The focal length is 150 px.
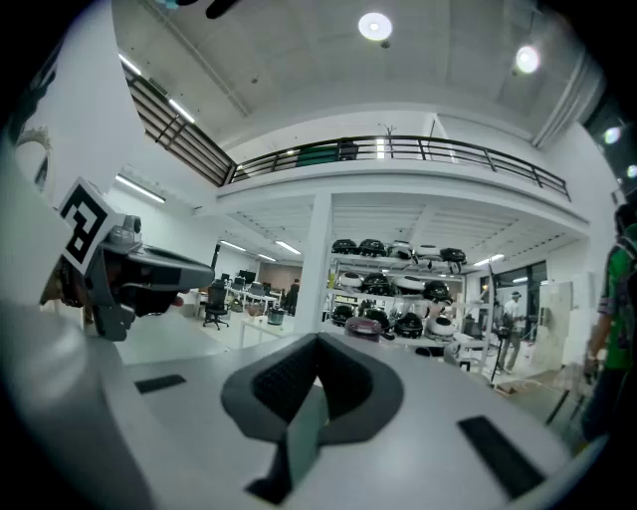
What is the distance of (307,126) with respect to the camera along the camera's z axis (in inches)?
119.59

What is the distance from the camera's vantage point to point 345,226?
3.304 m

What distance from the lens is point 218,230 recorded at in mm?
3993

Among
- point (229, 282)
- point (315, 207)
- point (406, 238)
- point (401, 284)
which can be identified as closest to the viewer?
point (401, 284)

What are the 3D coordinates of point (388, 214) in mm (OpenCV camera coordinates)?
(1252, -766, 2539)

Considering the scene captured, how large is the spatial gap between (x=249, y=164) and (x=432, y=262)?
12.778 ft

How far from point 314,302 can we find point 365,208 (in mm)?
1832

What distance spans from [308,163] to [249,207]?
131.2 cm

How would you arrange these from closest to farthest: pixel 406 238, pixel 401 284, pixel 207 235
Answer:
1. pixel 401 284
2. pixel 406 238
3. pixel 207 235

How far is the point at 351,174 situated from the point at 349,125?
2.313 meters

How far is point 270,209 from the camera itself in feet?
9.866

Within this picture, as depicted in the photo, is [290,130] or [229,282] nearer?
[290,130]

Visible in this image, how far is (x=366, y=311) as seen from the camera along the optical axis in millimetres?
1763

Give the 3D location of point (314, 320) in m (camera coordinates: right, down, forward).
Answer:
(-0.062, 0.689, 1.560)

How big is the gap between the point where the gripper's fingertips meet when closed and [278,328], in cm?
222.7

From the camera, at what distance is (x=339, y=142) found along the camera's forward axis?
2.273 m

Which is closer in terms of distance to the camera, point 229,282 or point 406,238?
point 406,238

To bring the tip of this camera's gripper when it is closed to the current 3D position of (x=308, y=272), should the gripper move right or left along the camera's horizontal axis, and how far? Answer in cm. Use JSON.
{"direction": "left", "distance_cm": 12.5}

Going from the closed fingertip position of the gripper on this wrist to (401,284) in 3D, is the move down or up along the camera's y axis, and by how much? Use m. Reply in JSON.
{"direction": "down", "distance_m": 0.237}

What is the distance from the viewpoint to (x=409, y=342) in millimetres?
1302

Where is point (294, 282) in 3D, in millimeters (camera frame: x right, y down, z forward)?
(-1016, 1017, 5874)

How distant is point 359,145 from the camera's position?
2146 mm

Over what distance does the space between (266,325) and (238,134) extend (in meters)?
5.218

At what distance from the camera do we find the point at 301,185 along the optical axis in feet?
6.683

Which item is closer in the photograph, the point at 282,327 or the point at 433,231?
the point at 282,327

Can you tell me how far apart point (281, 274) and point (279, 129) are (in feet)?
16.462

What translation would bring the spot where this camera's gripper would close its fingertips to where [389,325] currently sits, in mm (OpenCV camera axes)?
(806, 728, 1436)
